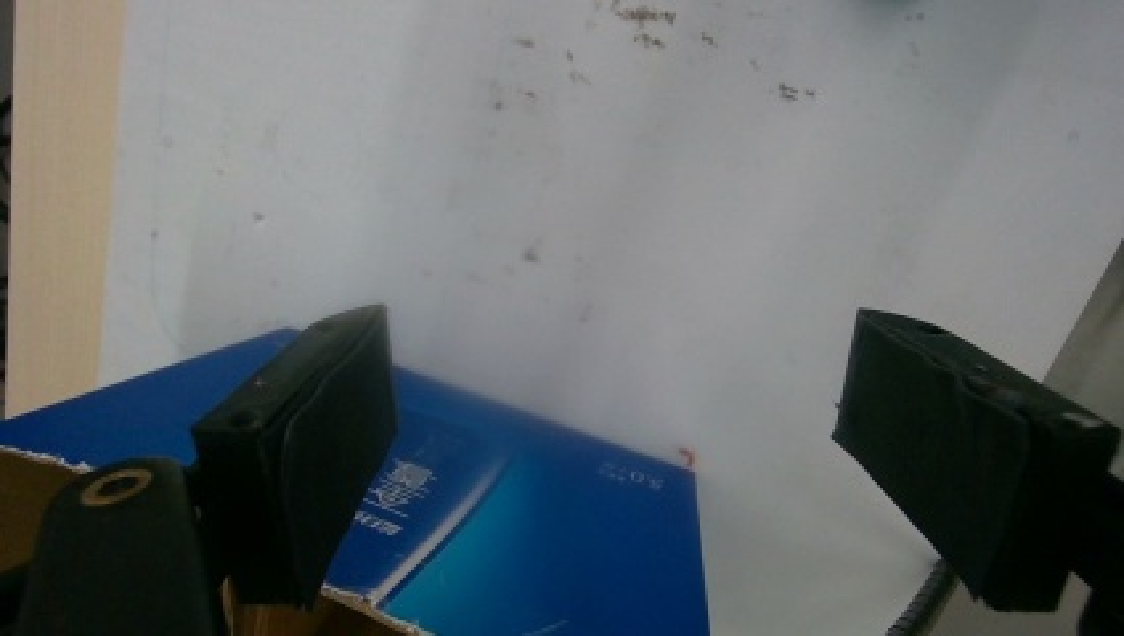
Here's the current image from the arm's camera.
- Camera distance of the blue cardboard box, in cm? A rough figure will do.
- It's 22 centimeters away.
